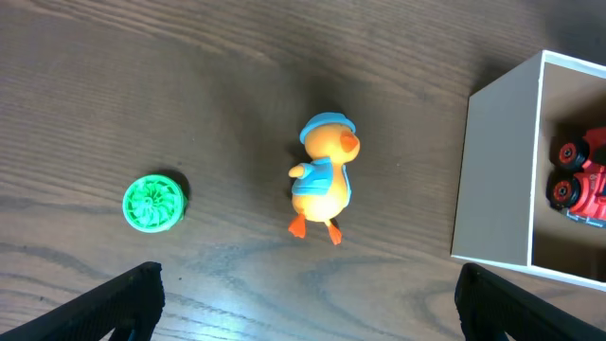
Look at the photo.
How wide does the small green disc at (154, 202) measure?
approximately 5.2cm
